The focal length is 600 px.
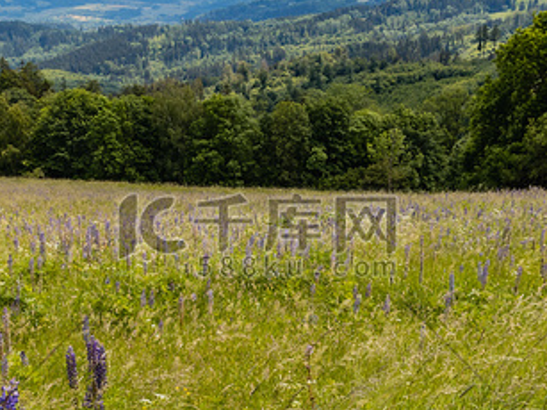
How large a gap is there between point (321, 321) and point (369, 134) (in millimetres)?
73034

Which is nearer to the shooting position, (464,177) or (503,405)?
(503,405)

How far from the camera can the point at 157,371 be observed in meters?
4.80

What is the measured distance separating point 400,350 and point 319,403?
140cm

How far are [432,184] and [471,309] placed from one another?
239 ft

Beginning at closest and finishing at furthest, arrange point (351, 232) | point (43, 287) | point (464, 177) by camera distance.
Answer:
1. point (43, 287)
2. point (351, 232)
3. point (464, 177)

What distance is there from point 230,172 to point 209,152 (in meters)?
3.79

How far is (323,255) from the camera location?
8732mm

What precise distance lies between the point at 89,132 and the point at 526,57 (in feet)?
183

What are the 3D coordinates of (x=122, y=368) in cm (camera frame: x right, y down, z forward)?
(-128, 139, 499)

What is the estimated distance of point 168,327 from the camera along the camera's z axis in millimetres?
5962

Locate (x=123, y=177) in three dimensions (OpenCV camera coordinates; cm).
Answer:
(-1929, -339, 7686)

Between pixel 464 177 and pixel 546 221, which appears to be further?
pixel 464 177

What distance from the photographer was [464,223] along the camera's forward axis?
11.7m

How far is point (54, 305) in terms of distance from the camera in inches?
249

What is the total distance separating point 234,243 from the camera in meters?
9.46

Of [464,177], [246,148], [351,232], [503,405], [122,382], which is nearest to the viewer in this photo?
[503,405]

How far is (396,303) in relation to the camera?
23.9 feet

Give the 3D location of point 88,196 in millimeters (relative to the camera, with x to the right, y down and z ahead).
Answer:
(-8225, -304, 26409)

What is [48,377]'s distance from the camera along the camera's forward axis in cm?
489

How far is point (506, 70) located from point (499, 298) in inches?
1560

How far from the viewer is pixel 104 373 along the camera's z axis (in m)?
3.89

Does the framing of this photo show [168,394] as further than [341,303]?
No
